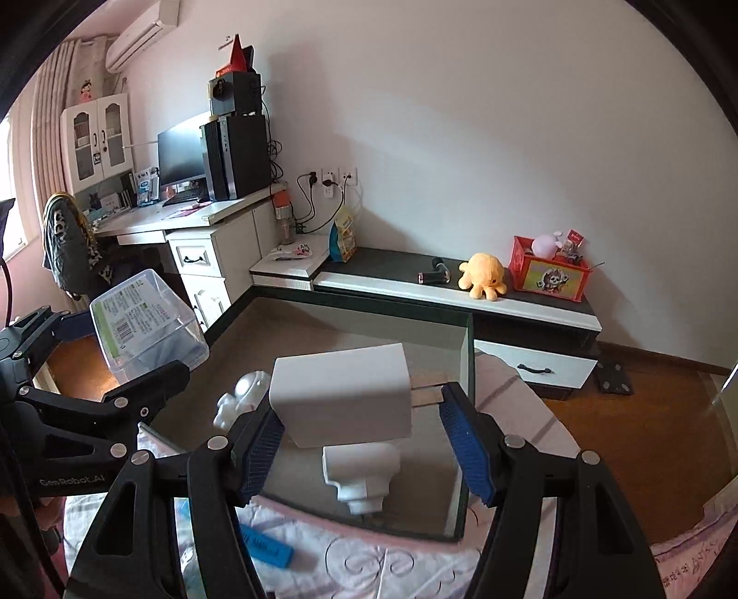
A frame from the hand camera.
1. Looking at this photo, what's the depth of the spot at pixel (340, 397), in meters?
roughly 0.094 meters
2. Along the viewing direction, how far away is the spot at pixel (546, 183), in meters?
roughly 0.924 meters
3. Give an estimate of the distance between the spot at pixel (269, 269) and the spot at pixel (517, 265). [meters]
roughly 1.024 meters
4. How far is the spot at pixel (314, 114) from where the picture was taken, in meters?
roughly 1.033 meters
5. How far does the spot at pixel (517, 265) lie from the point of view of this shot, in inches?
roughly 40.7 inches
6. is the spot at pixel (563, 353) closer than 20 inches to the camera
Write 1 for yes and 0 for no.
0
